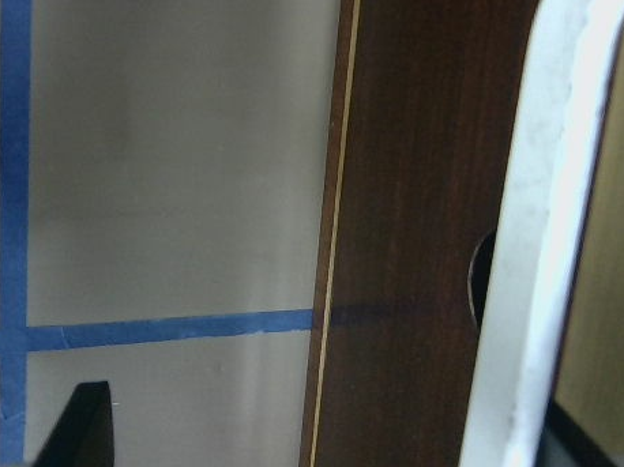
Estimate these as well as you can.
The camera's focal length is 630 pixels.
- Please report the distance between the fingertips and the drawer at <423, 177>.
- 3.4 inches
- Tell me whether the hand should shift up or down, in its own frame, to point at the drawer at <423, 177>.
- up
